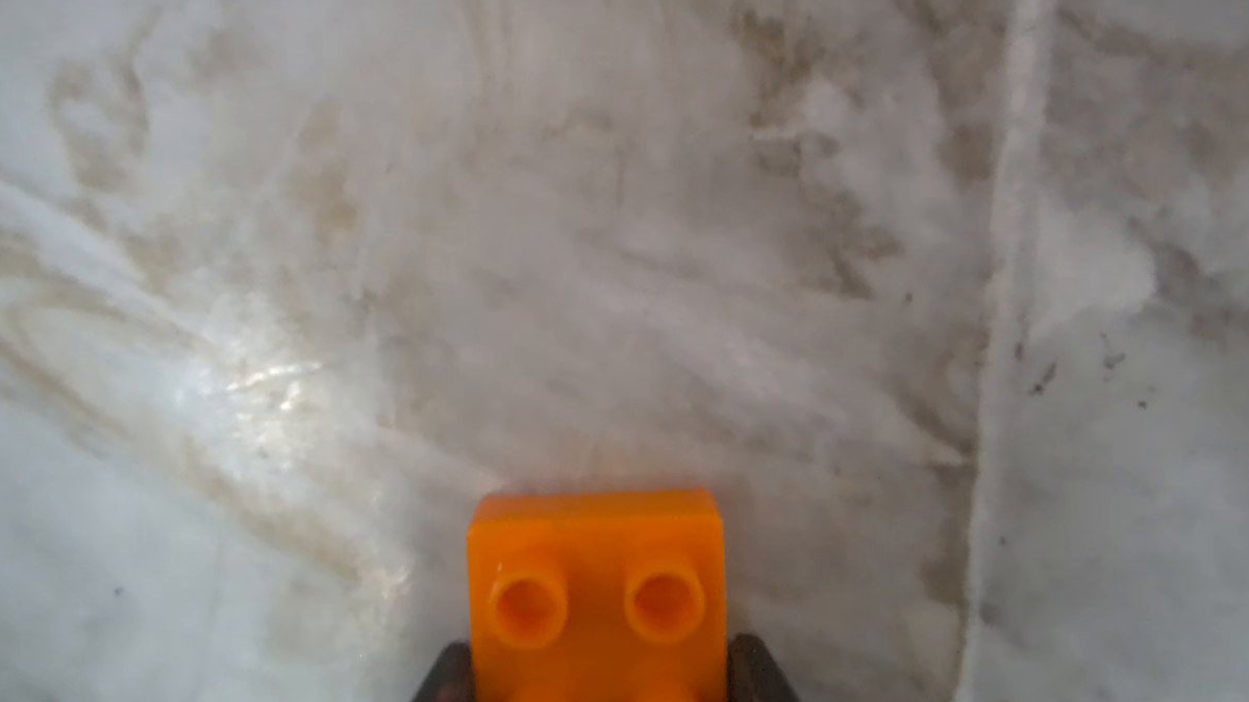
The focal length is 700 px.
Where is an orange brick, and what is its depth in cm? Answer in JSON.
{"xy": [596, 574], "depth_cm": 8.5}
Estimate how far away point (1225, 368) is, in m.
0.092
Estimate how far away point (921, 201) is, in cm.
9.1
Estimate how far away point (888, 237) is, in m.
0.092
